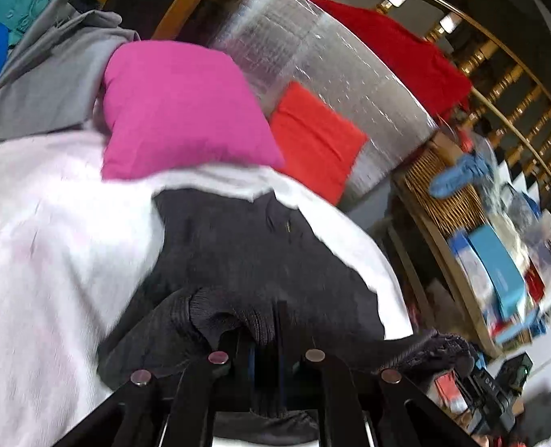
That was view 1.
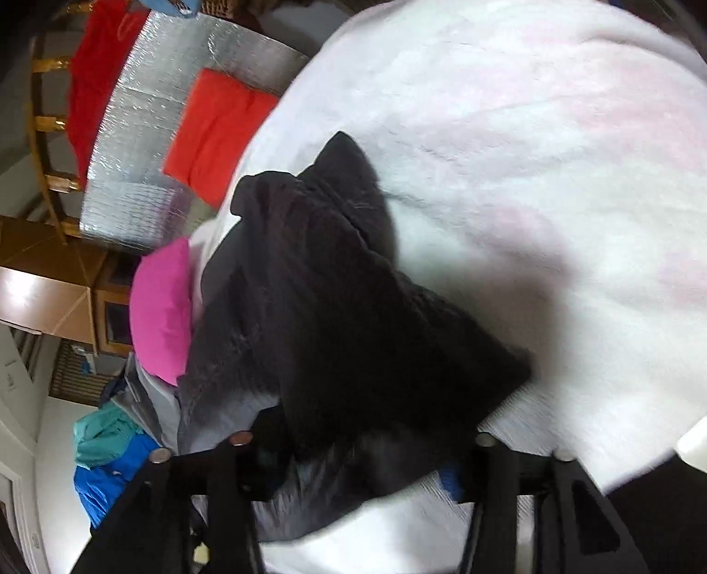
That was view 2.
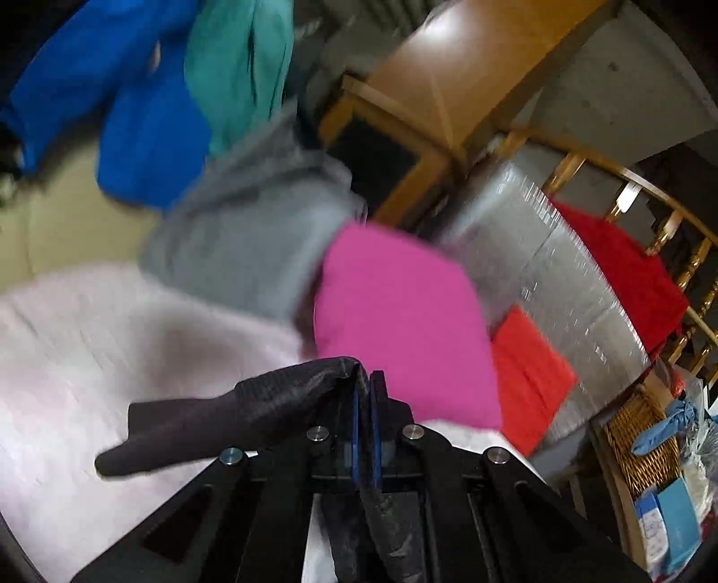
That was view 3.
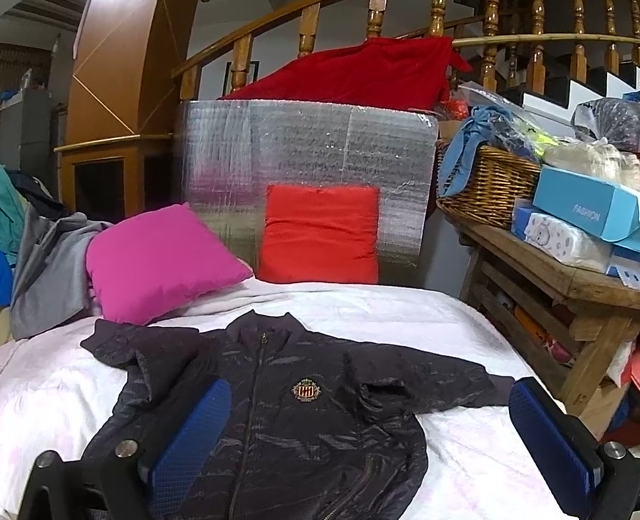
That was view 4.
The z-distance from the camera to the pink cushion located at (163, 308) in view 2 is 56.7 cm.
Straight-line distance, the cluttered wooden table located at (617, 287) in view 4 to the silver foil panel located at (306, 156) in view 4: 105.1 cm.
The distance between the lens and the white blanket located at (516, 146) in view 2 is 11.6 cm.
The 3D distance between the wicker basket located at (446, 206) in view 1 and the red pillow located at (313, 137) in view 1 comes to 55.3 cm.
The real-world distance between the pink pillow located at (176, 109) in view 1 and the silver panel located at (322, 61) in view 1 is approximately 70.7 cm.
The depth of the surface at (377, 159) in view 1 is 103.9 cm.
